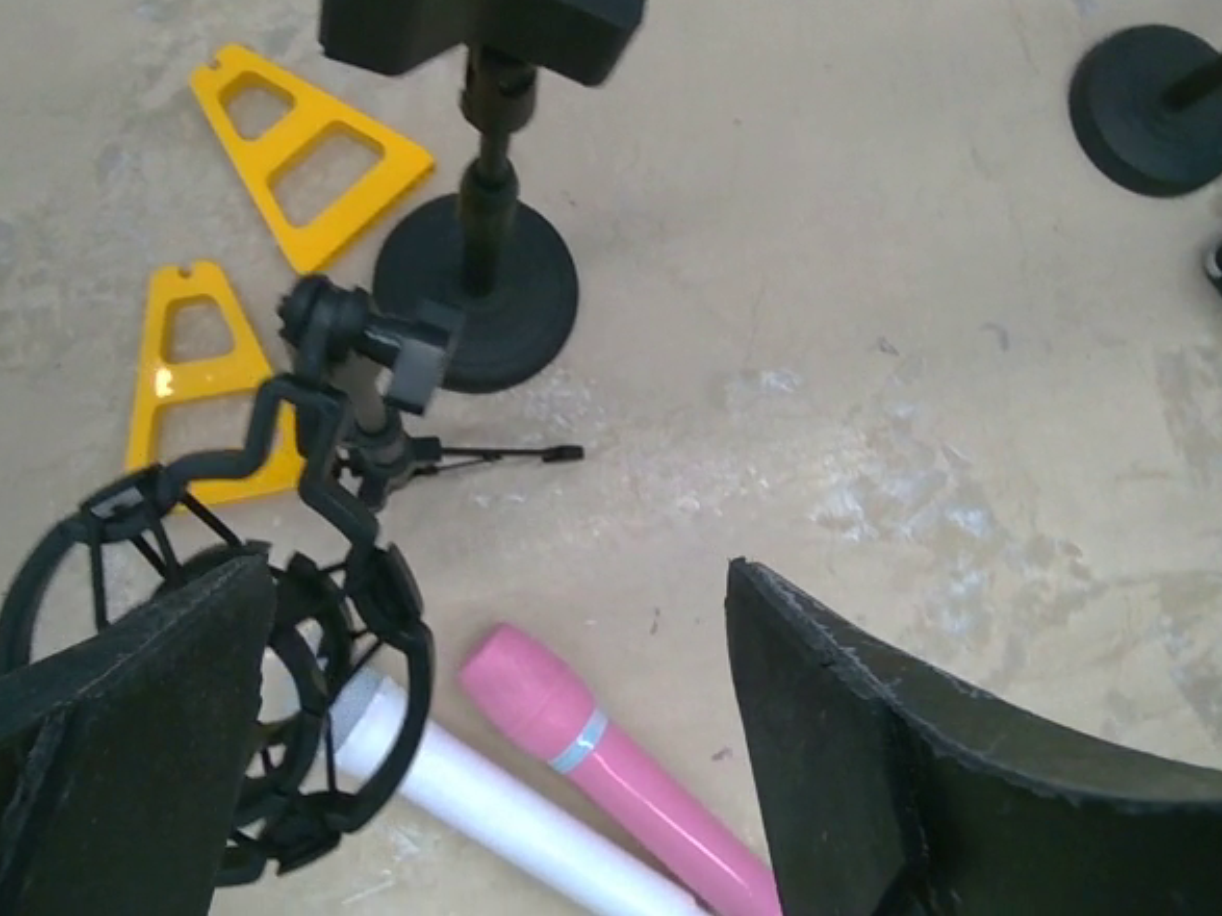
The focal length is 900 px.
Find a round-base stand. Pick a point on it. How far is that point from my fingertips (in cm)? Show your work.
Where the fingertips would meet: pixel (498, 575), depth ≈ 14.8 cm
Round-base stand: pixel (1160, 148), depth ≈ 53.1 cm
Ahead = object depth − fingertip depth = 53.1 − 14.8 = 38.3 cm
Right of the fingertips ≈ 37.6 cm
Down from the fingertips ≈ -19.2 cm
Distance = √(ahead² + right² + down²) = √(38.3² + 37.6² + (-19.2)²) = 57.0 cm
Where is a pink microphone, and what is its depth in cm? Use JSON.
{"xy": [523, 685], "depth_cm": 41.3}
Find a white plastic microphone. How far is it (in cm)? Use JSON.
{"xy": [469, 794], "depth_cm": 40.8}
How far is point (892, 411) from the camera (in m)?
0.50
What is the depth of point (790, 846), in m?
0.11
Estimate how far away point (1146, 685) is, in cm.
49.1
